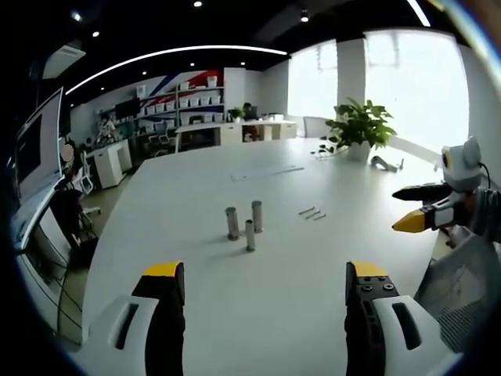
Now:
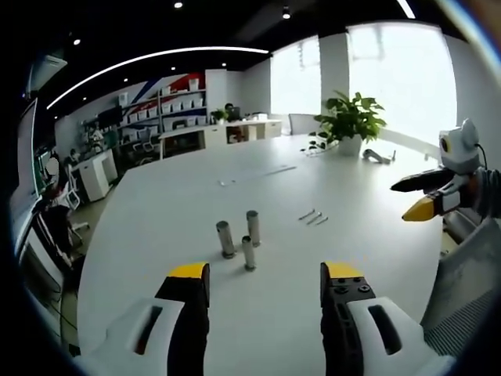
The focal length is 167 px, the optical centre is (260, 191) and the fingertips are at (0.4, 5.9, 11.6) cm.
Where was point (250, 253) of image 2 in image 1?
[251, 237]
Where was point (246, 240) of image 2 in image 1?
[248, 223]
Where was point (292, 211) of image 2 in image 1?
[295, 207]
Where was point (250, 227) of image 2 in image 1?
[254, 215]
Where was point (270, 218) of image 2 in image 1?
[275, 211]
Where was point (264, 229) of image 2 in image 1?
[267, 220]
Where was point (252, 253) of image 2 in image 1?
[252, 237]
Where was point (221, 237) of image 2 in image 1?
[229, 221]
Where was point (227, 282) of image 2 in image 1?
[229, 261]
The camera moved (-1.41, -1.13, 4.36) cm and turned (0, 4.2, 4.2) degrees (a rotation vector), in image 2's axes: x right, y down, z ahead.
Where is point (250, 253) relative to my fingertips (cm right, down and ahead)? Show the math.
Match in image 1: (251, 237)
Lens distortion: too large to triangulate
Estimated depth ≈ 22.3 cm
Right of the camera ≈ -1.5 cm
Down from the camera ≈ 8.8 cm
Offset = (right, down, depth) - fingertips = (-1.5, 8.8, 22.3) - (0.4, 5.9, 11.6) = (-1.9, 2.9, 10.7) cm
Would closing now pinch that exact spot? no
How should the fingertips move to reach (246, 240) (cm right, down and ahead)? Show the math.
Match in image 1: (248, 223)
Lens distortion: small
Corrected for the turn = (248, 223) rotated by (0, -4.2, -4.2) degrees = (238, 224)
Parallax in y = 224 - 240 = -16 px
Pixels from centre = 224 - 191 = 33 px
Depth = (focal length × move down - pixels from centre × move ahead) / parallax = (167 × (-1.13) - 33 × 4.36) / (-16) = (-188.71 - 143.88) / (-16) = -332.59 / (-16) = 20.8 cm
Right of the camera ≈ -1.9 cm
Down from the camera ≈ 6.3 cm
Offset = (right, down, depth) - fingertips = (-1.9, 6.3, 20.8) - (0.4, 5.9, 11.6) = (-2.3, 0.4, 9.2) cm
Would closing now pinch that exact spot? no
